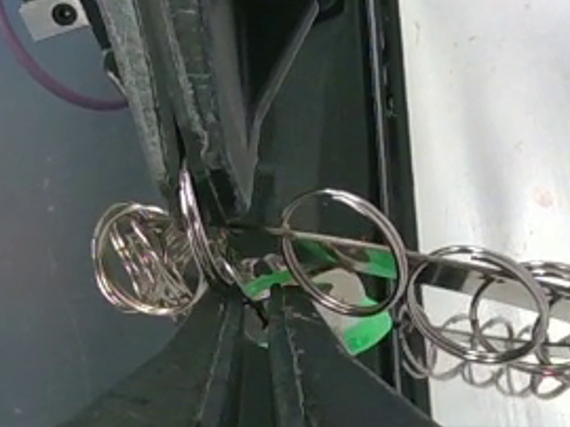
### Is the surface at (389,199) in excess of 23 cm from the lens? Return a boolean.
True

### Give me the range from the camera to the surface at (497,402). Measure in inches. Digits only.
15.0

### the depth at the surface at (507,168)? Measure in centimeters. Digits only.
41.8

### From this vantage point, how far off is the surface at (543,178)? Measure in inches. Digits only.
15.9

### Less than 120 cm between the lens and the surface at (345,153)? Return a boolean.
True

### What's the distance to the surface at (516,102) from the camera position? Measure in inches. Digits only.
16.8

